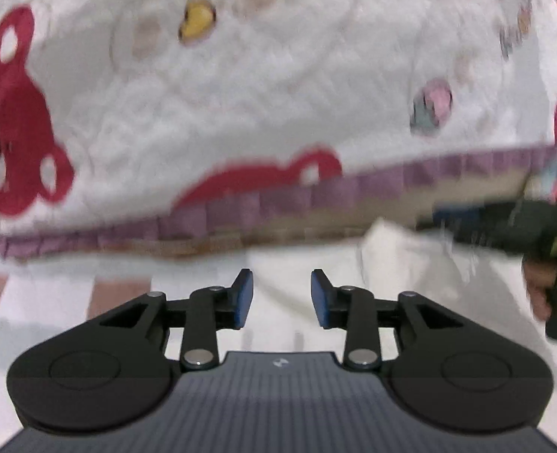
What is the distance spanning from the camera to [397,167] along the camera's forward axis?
314 mm

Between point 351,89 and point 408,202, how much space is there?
183mm

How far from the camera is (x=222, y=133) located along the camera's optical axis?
0.823 ft

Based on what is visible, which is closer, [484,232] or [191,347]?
[191,347]

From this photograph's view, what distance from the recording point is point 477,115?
0.956 feet

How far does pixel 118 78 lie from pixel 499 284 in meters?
0.47

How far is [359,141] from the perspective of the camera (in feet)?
0.95

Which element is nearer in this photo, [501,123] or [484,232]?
[484,232]

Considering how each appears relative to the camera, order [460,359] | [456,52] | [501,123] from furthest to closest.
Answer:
[501,123]
[456,52]
[460,359]

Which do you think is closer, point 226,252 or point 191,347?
point 191,347

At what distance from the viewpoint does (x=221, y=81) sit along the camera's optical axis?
8.78 inches

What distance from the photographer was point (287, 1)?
0.620 feet

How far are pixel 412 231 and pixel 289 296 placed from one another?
26.0 cm

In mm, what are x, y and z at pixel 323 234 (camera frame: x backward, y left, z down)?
(-354, -57, 11)

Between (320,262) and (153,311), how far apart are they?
0.24m

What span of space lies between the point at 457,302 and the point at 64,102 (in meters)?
0.46

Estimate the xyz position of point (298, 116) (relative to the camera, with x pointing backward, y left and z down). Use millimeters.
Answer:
(-256, -20, -106)

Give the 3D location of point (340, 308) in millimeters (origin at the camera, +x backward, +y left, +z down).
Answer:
(-97, -22, 30)

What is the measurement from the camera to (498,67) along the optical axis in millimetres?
253

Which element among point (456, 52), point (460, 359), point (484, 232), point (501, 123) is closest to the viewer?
point (460, 359)

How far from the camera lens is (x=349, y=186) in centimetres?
31.6

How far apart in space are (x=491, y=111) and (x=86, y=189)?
1.746 ft

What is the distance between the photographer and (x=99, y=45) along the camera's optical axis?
17.2cm
